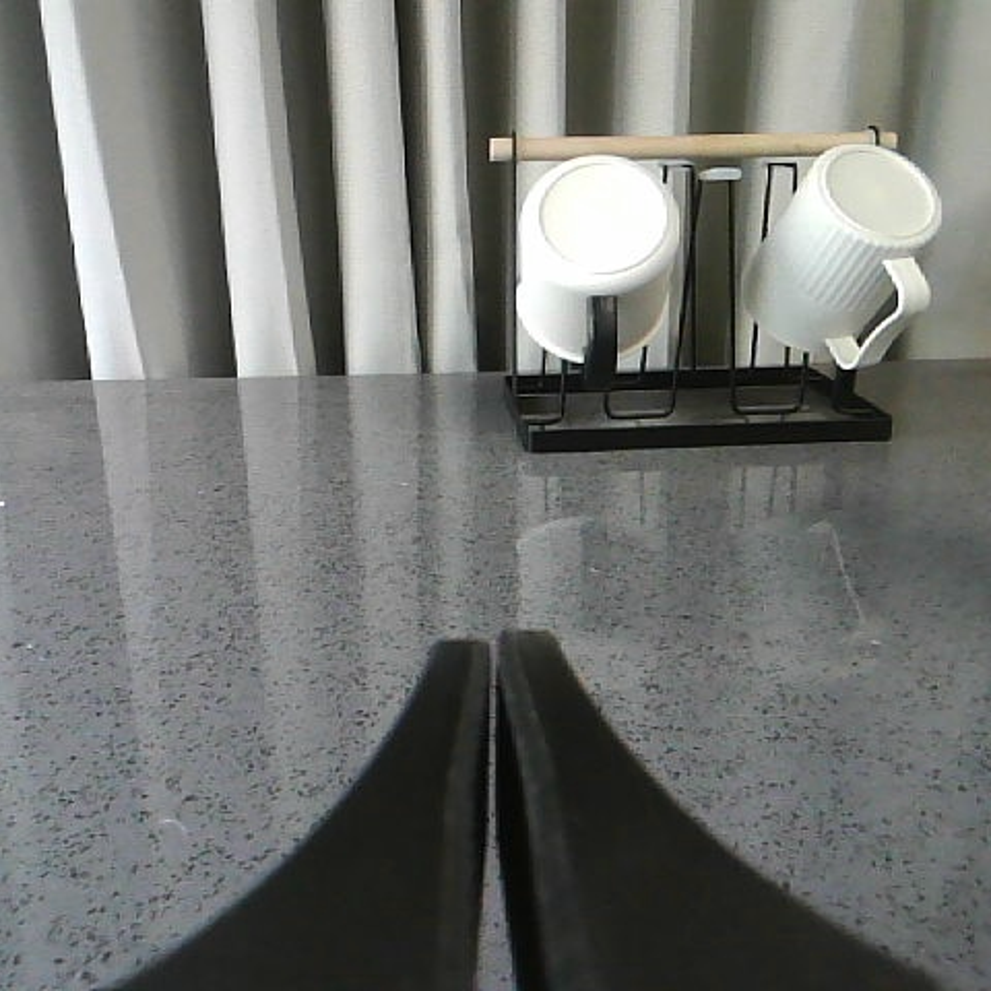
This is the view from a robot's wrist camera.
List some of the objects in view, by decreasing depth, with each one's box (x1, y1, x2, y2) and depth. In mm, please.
black dish rack: [496, 136, 892, 452], 710 mm
white mug: [516, 155, 679, 388], 540 mm
white mug: [743, 145, 941, 370], 536 mm

